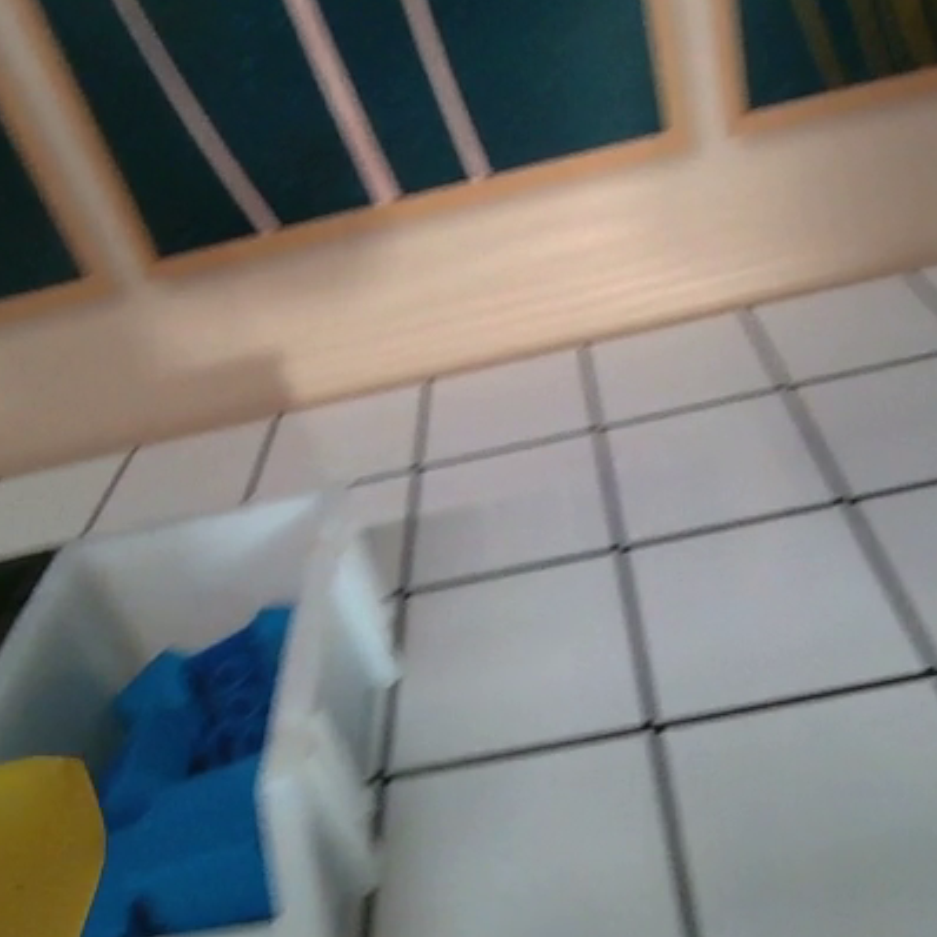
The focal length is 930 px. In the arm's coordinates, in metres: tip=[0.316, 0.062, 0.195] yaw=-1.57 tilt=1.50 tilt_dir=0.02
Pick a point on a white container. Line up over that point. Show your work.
White container: pixel (121, 601)
Spot straight below the gripper: below the picture
Error right in the picture ~ -0.202 m
Error up in the picture ~ 0.227 m
Picture right, in the arm's axes = (cos(yaw), sin(yaw)) = (cos(-1.57), sin(-1.57)) = (0.001, -1.000)
Picture up, in the arm's axes = (-sin(yaw), cos(yaw)) = (1.000, 0.001)
Move = error right * picture right + error up * picture up = -0.202 * (0.001, -1.000) + 0.227 * (1.000, 0.001) = (0.227, 0.202) m
New position = tip + move = (0.316, 0.062) + (0.227, 0.202) = (0.543, 0.264) m
Distance to move = sqrt(0.227**2 + 0.202**2) = 0.304 m
Lined up before moving (within 0.02 m)? 0.304 >= 0.02, so no
